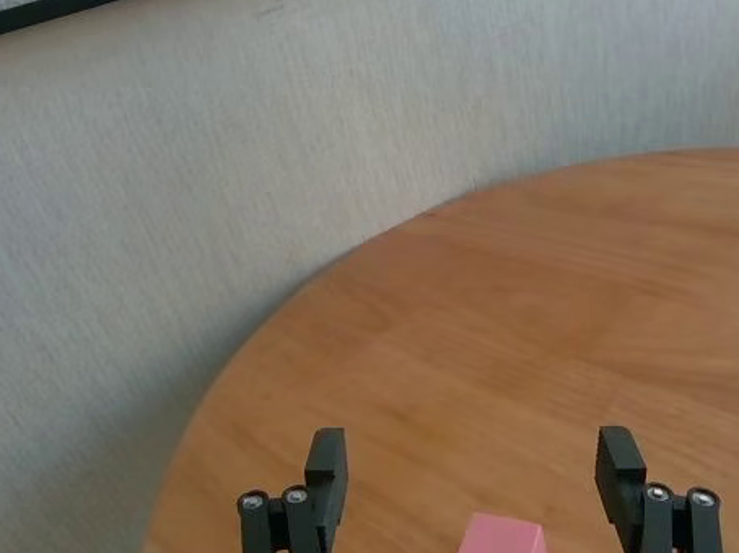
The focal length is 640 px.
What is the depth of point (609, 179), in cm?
56.4
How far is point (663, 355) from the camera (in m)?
0.368
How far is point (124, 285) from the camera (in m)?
0.469
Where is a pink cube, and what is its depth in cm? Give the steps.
Location: (505, 544)
Edge pixels: (463, 537), (544, 537)
Span in pixels = 544 - 463 = 81 px
True span ≈ 3.3 cm
Depth = focal length · true span / span in pixels = 640 · 3.3 / 81 = 26.1 cm
